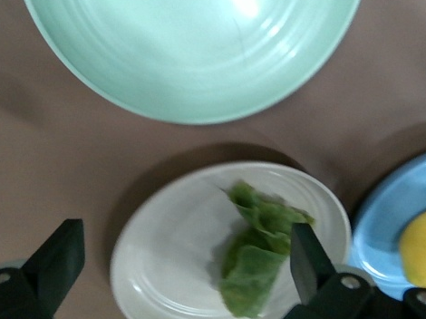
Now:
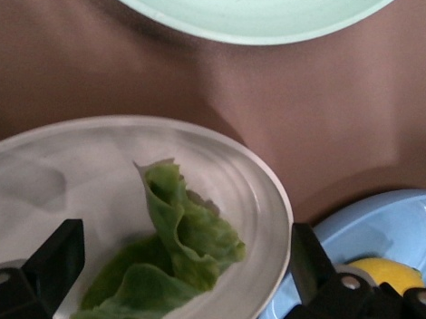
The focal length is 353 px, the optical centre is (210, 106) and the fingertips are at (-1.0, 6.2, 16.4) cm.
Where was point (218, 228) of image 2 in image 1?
[287, 214]
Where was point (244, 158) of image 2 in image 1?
[288, 171]
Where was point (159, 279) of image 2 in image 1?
[259, 253]
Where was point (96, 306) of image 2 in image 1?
[228, 276]
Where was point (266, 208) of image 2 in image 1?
[317, 193]
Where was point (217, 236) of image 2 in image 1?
[288, 219]
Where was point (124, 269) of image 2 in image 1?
[236, 251]
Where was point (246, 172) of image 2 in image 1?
[295, 177]
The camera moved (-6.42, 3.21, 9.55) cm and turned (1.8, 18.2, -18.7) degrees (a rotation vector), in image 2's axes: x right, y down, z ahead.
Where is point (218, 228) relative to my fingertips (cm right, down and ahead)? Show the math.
Same point in image 1: (287, 214)
Lens distortion: small
Without the rotation = (287, 214) rotated by (-1.8, -18.2, 18.7) degrees = (135, 227)
Shift in x = 135 − 218 = -83 px
Pixels from centre = 135 − 210 = -75 px
Depth = (focal length × move right − pixels from centre × move ahead) / shift = (353 × (-6.42) − (-75) × 9.55) / (-83) = (-2266.26 − (-716.25)) / (-83) = -1550.01 / (-83) = 18.7 cm
Right of the camera = (x − centre x) × depth / focal length = (218 − 210) × 18.7 / 353 = 0.4 cm
Down from the camera = (y − centre y) × depth / focal length = (228 − 106) × 18.7 / 353 = 6.5 cm
Offset = (right, down, depth) − fingertips = (0.4, 6.5, 18.7) − (-1.0, 6.2, 16.4) = (1.4, 0.3, 2.3) cm
If I closed now, would that point be between the fingertips? no
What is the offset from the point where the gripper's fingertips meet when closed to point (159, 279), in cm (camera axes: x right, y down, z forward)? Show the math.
Same point in image 1: (259, 253)
Lens distortion: small
Without the rotation = (259, 253) rotated by (-1.8, -18.2, 18.7) degrees = (93, 260)
Shift in x = 93 − 159 = -66 px
Pixels from centre = 93 − 210 = -117 px
Depth = (focal length × move right − pixels from centre × move ahead) / shift = (353 × (-6.42) − (-117) × 9.55) / (-66) = (-2266.26 − (-1117.35)) / (-66) = -1148.91 / (-66) = 17.4 cm
Right of the camera = (x − centre x) × depth / focal length = (159 − 210) × 17.4 / 353 = -2.5 cm
Down from the camera = (y − centre y) × depth / focal length = (279 − 106) × 17.4 / 353 = 8.5 cm
Offset = (right, down, depth) − fingertips = (-2.5, 8.5, 17.4) − (-1.0, 6.2, 16.4) = (-1.5, 2.3, 1.0) cm
If I closed now, would that point be between the fingertips? no
